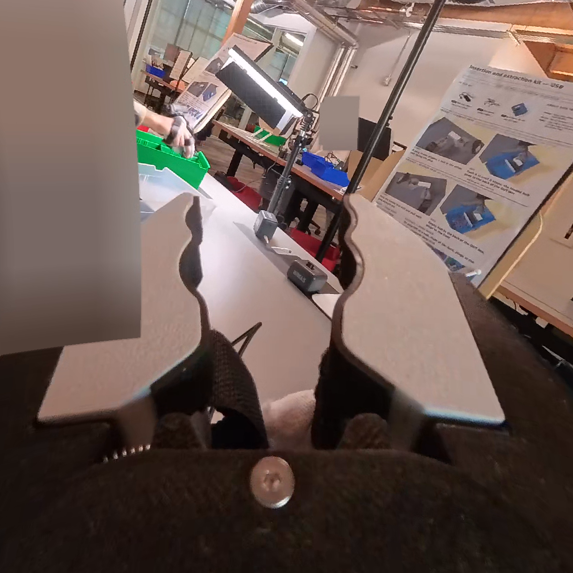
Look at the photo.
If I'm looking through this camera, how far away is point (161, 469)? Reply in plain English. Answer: 2.2 inches.
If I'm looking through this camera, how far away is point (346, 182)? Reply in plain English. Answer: 104.3 inches.
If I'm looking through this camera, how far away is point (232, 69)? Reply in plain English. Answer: 39.6 inches.
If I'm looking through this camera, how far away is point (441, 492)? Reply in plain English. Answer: 2.2 inches.
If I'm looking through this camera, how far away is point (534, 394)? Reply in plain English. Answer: 2.8 inches.
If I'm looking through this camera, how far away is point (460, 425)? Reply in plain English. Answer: 2.6 inches.
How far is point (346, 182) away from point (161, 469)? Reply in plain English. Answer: Somewhere around 108.2 inches.
